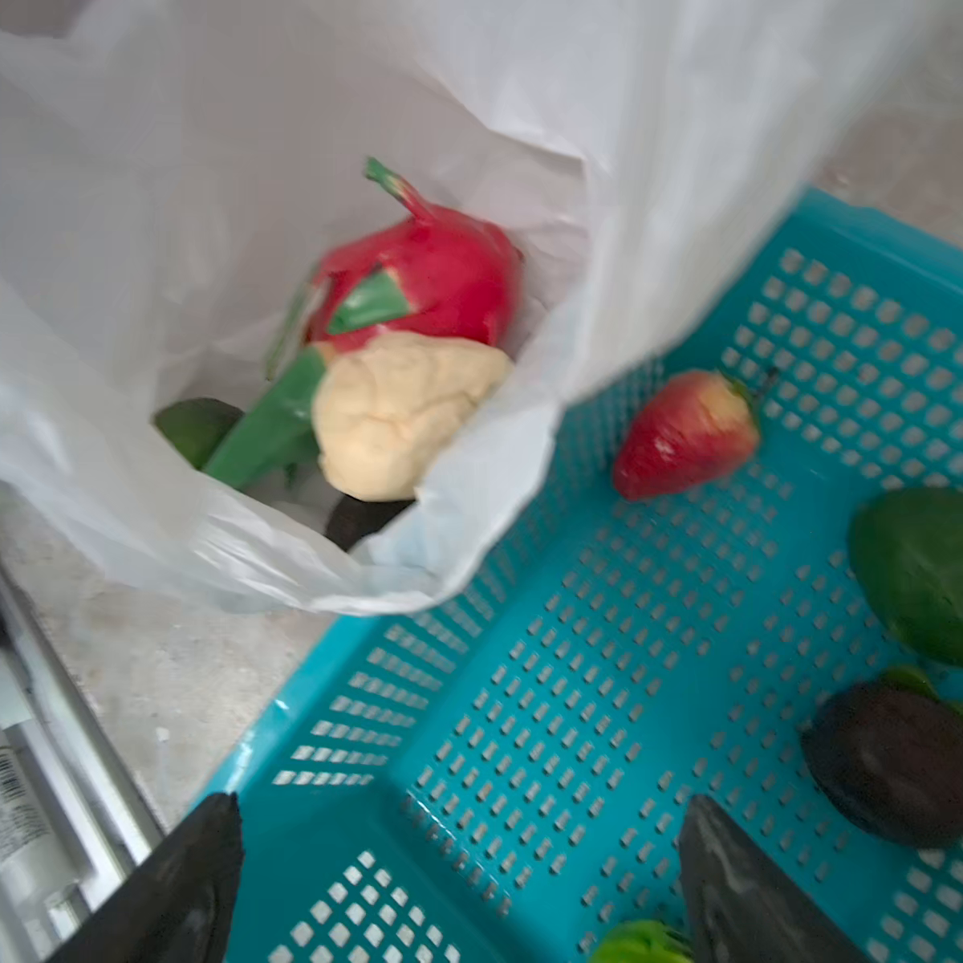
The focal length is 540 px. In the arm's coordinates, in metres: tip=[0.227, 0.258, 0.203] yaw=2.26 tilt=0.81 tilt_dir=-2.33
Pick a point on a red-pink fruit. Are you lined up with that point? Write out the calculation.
Red-pink fruit: pixel (695, 436)
Spot straight below the gripper: (507, 748)
Error right in the image ~ 0.095 m
Error up in the image ~ 0.130 m
Image right, in the arm's axes = (cos(yaw), sin(yaw)) = (cos(2.26), sin(2.26)) = (-0.636, 0.772)
Image up, in the arm's axes = (-sin(yaw), cos(yaw)) = (-0.772, -0.636)
Move = error right * image right + error up * image up = 0.095 * (-0.636, 0.772) + 0.130 * (-0.772, -0.636) = (-0.161, -0.009) m
Goal = tip + move = (0.227, 0.258) + (-0.161, -0.009) = (0.066, 0.249) m
Length of the move = sqrt((-0.161)**2 + (-0.009)**2) = 0.161 m
Lined up (within 0.02 m)? 0.161 >= 0.02, so no
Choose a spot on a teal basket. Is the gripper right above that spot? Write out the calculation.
Teal basket: pixel (465, 774)
Spot straight below the gripper: (507, 748)
Error right in the image ~ -0.022 m
Error up in the image ~ -0.011 m
Image right, in the arm's axes = (cos(yaw), sin(yaw)) = (cos(2.26), sin(2.26)) = (-0.636, 0.772)
Image up, in the arm's axes = (-sin(yaw), cos(yaw)) = (-0.772, -0.636)
Move = error right * image right + error up * image up = -0.022 * (-0.636, 0.772) + (-0.011) * (-0.772, -0.636) = (0.022, -0.010) m
Goal = tip + move = (0.227, 0.258) + (0.022, -0.010) = (0.249, 0.248) m
Length of the move = sqrt(0.022**2 + (-0.010)**2) = 0.024 m
Lined up (within 0.02 m)? 0.024 >= 0.02, so no
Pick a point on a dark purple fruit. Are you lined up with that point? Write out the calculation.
Dark purple fruit: pixel (899, 760)
Spot straight below the gripper: (507, 748)
Error right in the image ~ 0.153 m
Error up in the image ~ -0.002 m
Image right, in the arm's axes = (cos(yaw), sin(yaw)) = (cos(2.26), sin(2.26)) = (-0.636, 0.772)
Image up, in the arm's axes = (-sin(yaw), cos(yaw)) = (-0.772, -0.636)
Move = error right * image right + error up * image up = 0.153 * (-0.636, 0.772) + (-0.002) * (-0.772, -0.636) = (-0.096, 0.119) m
Goal = tip + move = (0.227, 0.258) + (-0.096, 0.119) = (0.131, 0.377) m
Length of the move = sqrt((-0.096)**2 + 0.119**2) = 0.153 m
Lined up (within 0.02 m)? 0.153 >= 0.02, so no
